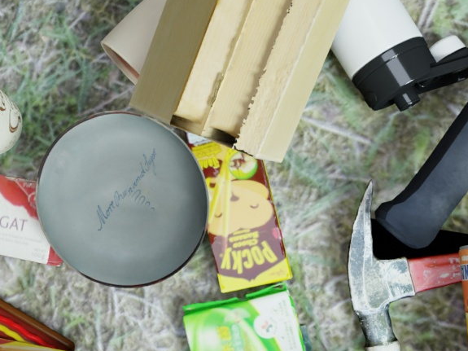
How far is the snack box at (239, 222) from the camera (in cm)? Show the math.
Opposite edges: (192, 134), (228, 293)
Actual size ≈ 14.1 cm
Size in the image = √((228 − 192)² + (293 − 134)²) = 163 px
Focal length ≈ 750 px
Distance = focal length × actual size / size in the image = 750 × 14.1 / 163 = 64.9 cm
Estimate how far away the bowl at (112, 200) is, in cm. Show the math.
Opposite edges: (122, 111), (122, 288)
Actual size ≈ 15.3 cm
Size in the image = 288 − 111 = 177 px
Distance = focal length × actual size / size in the image = 750 × 15.3 / 177 = 64.8 cm
